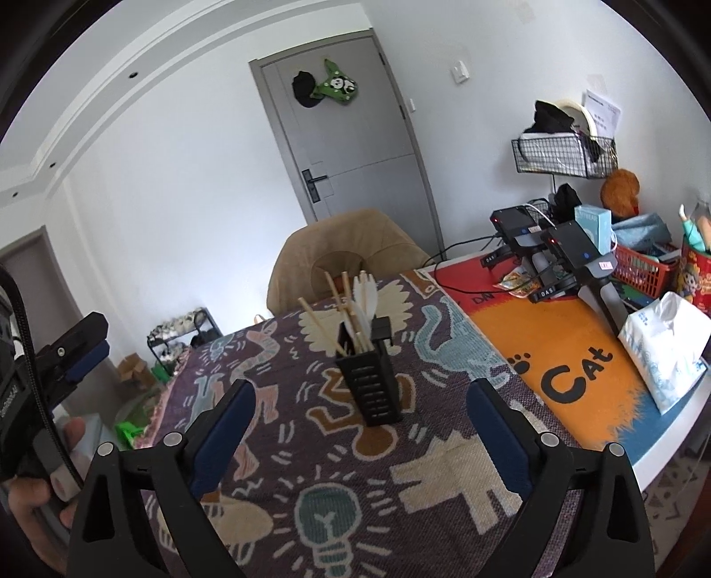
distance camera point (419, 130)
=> I'd say 144.7 cm.
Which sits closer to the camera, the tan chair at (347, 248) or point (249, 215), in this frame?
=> The tan chair at (347, 248) is closest.
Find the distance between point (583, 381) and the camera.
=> The camera is 26.2 cm from point (583, 381).
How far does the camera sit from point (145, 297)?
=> The depth is 180.9 cm.
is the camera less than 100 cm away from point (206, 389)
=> Yes.
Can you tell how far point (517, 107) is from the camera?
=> Approximately 58.7 cm.
